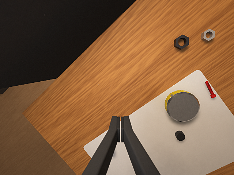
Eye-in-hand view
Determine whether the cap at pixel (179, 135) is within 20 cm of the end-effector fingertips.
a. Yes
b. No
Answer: b
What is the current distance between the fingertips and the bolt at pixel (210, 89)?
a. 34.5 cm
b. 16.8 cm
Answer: a
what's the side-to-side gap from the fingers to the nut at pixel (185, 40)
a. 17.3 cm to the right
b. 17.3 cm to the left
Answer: a
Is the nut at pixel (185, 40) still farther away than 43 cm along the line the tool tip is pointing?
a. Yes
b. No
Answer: b
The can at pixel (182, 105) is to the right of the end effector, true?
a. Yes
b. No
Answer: a
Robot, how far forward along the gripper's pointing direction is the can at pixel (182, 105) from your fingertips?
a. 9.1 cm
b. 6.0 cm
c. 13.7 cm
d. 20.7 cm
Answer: d
